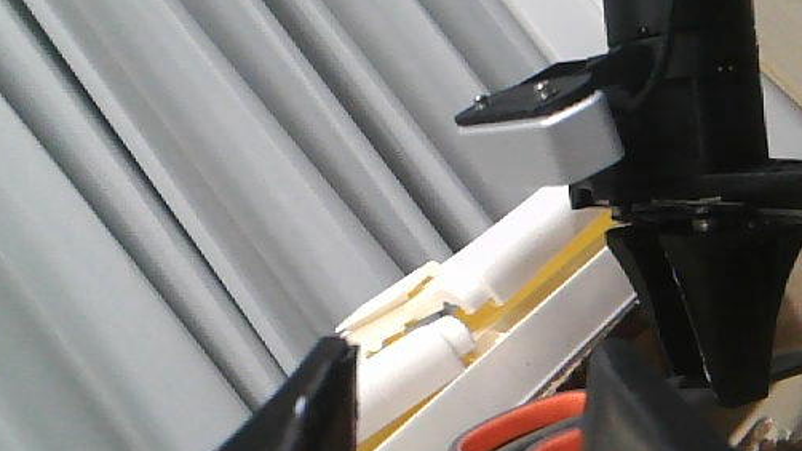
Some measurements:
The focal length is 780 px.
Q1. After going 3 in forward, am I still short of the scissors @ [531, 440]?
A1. yes

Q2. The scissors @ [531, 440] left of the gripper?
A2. no

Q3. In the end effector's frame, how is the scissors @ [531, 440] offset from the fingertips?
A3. 0.9 in to the right / 4.5 in down / 5.0 in forward

